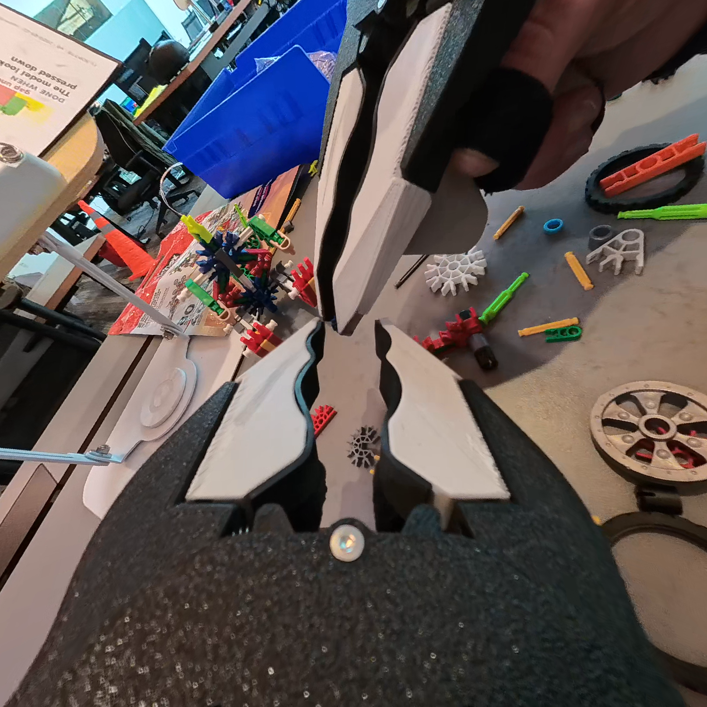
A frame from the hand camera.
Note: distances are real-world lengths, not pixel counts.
### What's the distance between point (651, 152) and point (125, 14)?
695.0 centimetres

### How far back from the lens is point (608, 256)?
14.7 centimetres

### am i right that point (444, 319) is further from camera than point (120, 242)
(yes/no)
no

### I'd like the distance from the camera to point (675, 352).
12.2 centimetres

### Point (151, 460) is how far from point (444, 319)?
16.2 centimetres

### Between point (125, 14) and point (151, 460), which is at greater depth?
point (125, 14)

### Say the depth of point (651, 152).
16.1 centimetres

